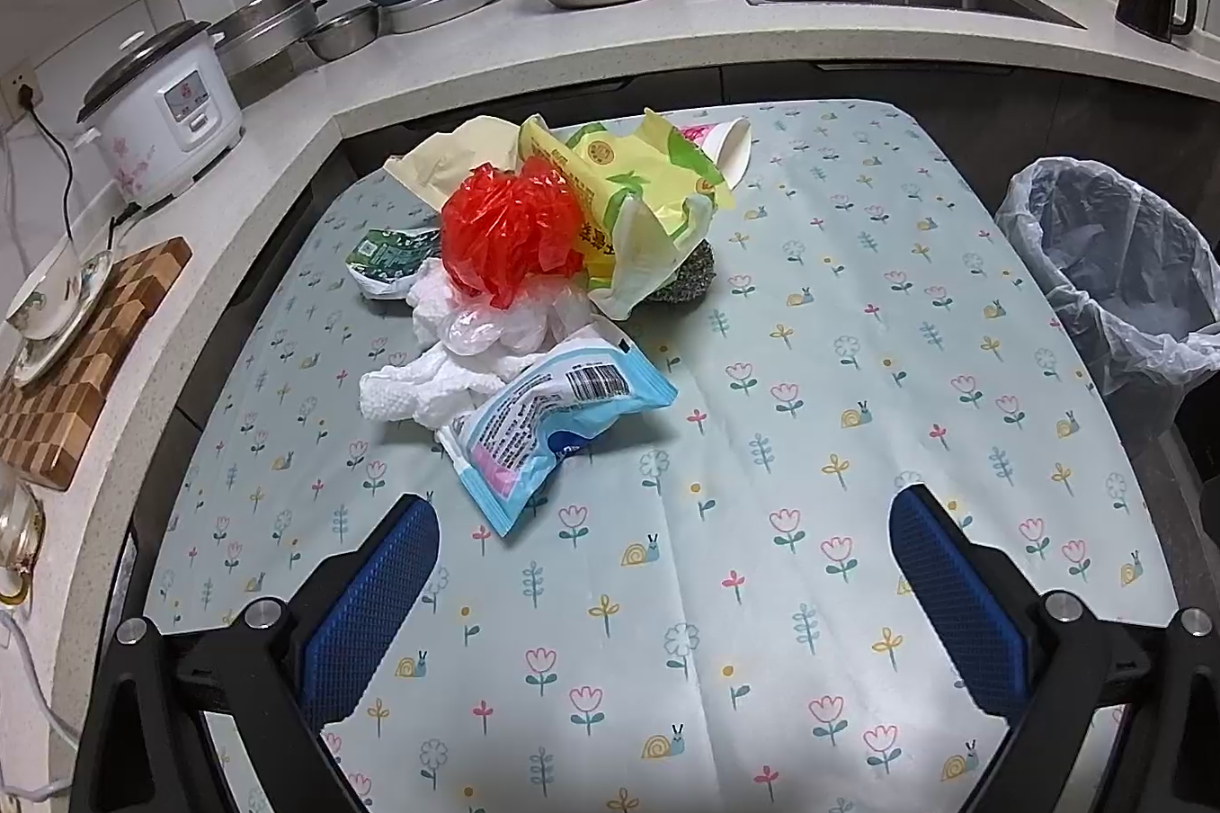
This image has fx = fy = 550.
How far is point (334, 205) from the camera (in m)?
0.584
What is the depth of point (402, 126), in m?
0.625
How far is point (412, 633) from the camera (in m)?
0.239
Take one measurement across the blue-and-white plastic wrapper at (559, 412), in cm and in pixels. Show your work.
True size ≈ 12.0 cm
Endpoints: (465, 487), (639, 350)
Size in the image = √((639 - 465)² + (487 - 350)²) = 221 px
